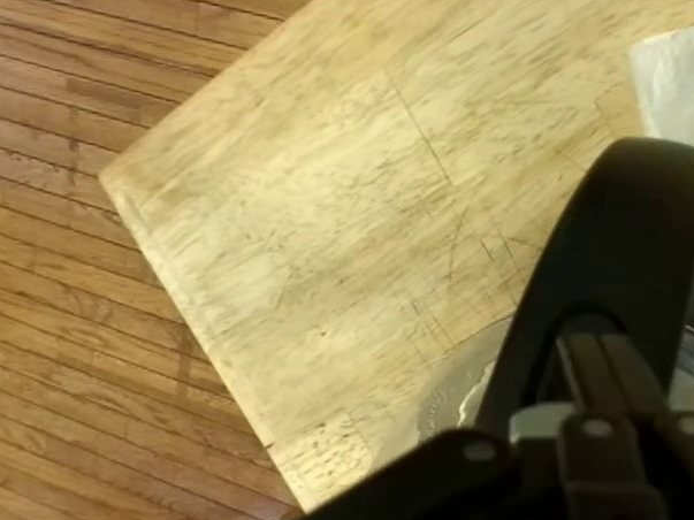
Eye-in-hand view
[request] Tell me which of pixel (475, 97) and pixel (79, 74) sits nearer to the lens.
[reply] Going with pixel (475, 97).
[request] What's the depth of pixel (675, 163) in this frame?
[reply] Close to 22.4 centimetres.
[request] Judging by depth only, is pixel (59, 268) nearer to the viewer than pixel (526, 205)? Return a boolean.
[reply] false
